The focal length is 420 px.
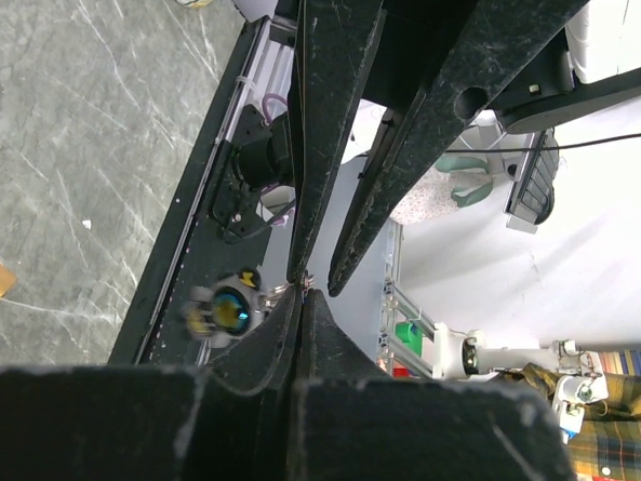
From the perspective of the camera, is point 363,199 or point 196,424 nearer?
point 196,424

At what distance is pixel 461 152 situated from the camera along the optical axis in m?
0.824

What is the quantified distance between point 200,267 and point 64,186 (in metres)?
0.172

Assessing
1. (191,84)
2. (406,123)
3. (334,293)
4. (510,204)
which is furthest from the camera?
(510,204)

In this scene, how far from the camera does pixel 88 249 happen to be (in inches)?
15.88

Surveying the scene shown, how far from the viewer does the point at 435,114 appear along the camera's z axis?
0.110m

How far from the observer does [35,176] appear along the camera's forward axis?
37.4 centimetres

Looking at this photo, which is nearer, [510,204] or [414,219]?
[510,204]

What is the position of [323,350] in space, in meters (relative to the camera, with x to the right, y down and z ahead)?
(0.001, 0.023, 0.089)

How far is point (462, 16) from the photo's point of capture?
0.315 feet

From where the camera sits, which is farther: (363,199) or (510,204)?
(510,204)

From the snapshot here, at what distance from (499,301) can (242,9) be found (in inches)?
57.13

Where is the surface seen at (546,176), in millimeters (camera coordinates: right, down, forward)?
(420, -118, 779)

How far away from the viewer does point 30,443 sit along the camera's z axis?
0.101 feet

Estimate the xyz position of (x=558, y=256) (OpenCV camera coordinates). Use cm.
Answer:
(76.8, 5.3, 135.0)

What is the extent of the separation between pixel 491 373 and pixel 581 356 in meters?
0.204

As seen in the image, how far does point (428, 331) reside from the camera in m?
1.094

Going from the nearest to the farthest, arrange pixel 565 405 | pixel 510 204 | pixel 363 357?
1. pixel 363 357
2. pixel 510 204
3. pixel 565 405

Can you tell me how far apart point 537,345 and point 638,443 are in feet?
4.281

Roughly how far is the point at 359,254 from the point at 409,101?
4.9 cm

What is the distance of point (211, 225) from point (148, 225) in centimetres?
8.8

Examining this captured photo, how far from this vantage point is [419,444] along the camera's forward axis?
0.031m

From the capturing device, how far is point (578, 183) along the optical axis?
1.041m
